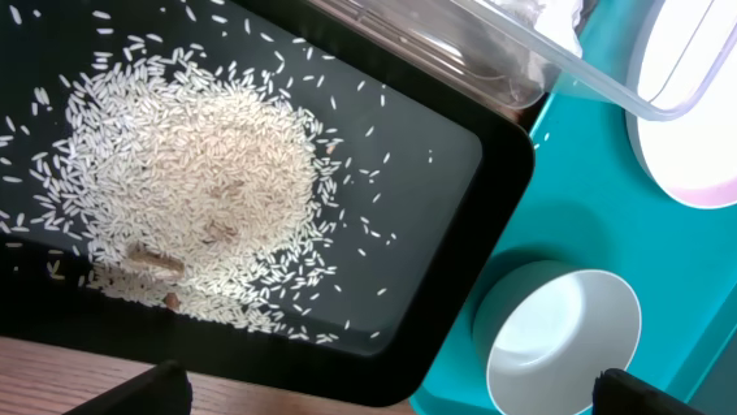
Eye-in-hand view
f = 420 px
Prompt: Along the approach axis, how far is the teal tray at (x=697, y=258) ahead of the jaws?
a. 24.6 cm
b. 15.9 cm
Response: a

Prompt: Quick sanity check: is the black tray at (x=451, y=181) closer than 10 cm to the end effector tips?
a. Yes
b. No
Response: b

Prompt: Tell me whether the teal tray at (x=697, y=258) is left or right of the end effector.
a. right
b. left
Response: a

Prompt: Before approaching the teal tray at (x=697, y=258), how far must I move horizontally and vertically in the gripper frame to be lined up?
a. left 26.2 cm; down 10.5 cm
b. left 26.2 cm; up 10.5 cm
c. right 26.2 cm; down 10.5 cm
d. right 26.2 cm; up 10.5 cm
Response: c

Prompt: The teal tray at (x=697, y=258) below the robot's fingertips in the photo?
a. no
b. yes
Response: a

